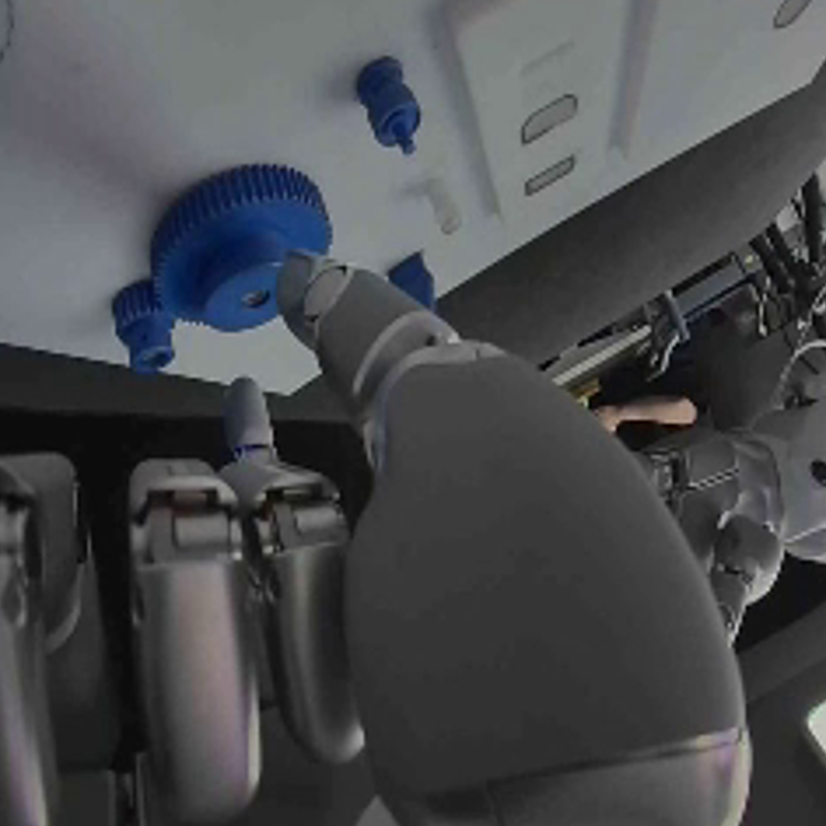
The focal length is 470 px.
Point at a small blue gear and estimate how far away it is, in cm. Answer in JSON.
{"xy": [215, 257], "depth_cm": 13.2}
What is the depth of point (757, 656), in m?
2.10
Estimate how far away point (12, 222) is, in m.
0.10
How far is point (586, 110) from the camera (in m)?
0.15
